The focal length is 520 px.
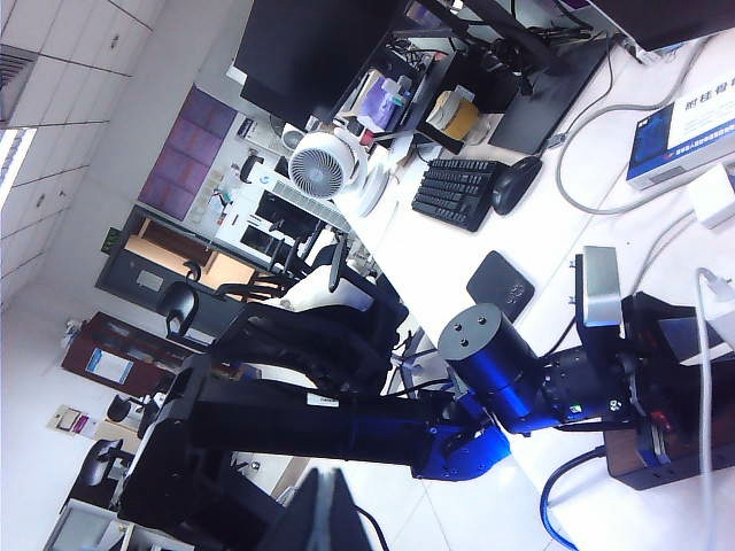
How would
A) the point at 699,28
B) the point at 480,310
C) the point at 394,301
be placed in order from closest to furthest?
the point at 699,28 < the point at 480,310 < the point at 394,301

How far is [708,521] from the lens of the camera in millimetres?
383

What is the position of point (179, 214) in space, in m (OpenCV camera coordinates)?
(-2.007, -0.617, 5.408)

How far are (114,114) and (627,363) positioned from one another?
566.4cm

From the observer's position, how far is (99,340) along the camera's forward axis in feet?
15.96

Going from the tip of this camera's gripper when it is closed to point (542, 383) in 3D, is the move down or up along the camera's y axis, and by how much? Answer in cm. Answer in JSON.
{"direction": "down", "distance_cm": 5.1}

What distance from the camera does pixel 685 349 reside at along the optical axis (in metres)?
0.39

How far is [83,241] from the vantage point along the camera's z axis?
535.6 centimetres

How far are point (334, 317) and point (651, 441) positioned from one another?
5.081 feet

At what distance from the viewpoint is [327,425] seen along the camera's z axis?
17.74 inches

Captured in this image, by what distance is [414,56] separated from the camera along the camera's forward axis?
1.33m

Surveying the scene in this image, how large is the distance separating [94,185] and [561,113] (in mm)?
5418

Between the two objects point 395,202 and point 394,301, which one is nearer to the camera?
point 395,202

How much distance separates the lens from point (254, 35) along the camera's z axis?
4.315ft

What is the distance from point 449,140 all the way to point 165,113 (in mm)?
4746

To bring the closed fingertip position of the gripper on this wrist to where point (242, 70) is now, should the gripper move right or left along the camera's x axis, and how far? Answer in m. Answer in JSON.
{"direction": "left", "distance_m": 0.355}

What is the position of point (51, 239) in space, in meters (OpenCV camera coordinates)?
(-3.216, -0.344, 5.228)

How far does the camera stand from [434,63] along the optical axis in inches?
49.10

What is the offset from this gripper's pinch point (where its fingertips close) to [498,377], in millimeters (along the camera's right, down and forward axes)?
(110, 46, 327)

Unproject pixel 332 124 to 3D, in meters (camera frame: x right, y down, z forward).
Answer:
(-0.132, -0.473, 1.656)

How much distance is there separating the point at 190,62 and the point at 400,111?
4.46 m

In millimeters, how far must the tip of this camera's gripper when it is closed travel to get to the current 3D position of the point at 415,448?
390

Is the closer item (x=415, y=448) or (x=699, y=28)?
(x=699, y=28)

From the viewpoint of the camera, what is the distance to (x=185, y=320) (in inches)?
66.83

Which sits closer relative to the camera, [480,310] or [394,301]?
[480,310]

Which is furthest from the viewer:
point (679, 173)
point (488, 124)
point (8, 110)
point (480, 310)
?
point (8, 110)

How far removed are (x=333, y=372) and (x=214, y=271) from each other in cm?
383.4
